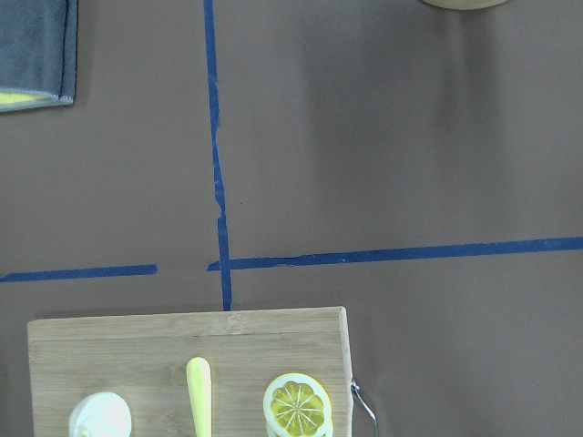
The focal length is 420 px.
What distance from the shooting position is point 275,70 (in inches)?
15.41

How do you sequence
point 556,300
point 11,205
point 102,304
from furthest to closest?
point 11,205, point 102,304, point 556,300

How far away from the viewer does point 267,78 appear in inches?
15.49

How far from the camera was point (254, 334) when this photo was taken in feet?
1.23

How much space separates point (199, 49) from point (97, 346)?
0.31 m

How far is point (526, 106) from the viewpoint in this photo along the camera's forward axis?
0.34 metres

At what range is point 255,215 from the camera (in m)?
0.40

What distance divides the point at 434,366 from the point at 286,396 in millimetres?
128

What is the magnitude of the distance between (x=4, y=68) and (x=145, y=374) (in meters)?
0.36

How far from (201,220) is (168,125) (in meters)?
0.10

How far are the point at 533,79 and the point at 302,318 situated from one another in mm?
274

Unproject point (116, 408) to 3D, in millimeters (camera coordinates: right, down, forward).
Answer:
(-165, 179, 392)

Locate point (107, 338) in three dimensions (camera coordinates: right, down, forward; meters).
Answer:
(-0.181, 0.119, 0.413)

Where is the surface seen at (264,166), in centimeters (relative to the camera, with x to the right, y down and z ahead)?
(-2.6, -4.8, 39.3)

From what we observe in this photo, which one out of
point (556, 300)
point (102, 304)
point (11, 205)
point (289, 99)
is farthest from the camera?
point (11, 205)

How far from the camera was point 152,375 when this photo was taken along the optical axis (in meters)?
0.40

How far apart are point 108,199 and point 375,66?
0.961 ft

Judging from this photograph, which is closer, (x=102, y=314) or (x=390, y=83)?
(x=390, y=83)

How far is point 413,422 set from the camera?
0.36 meters

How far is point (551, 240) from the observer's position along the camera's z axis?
0.34 metres

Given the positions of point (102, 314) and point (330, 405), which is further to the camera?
point (102, 314)

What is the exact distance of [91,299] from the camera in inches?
17.19

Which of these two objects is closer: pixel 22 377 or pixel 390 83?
pixel 390 83
